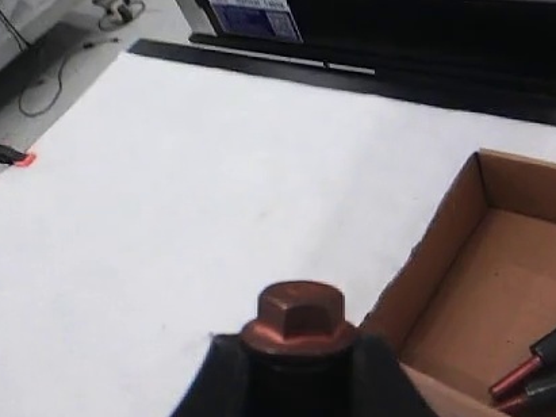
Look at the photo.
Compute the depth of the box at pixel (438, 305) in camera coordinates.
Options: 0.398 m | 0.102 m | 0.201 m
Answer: 0.398 m
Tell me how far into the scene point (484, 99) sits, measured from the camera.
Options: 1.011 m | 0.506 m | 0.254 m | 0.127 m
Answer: 0.506 m
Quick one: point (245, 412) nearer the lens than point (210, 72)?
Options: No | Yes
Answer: Yes
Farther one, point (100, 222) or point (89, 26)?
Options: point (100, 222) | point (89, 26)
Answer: point (89, 26)
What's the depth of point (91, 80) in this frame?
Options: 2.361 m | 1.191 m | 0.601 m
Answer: 2.361 m
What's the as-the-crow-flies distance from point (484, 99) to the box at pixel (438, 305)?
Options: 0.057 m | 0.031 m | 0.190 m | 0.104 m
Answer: 0.190 m
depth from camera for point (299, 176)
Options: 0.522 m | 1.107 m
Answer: 0.522 m
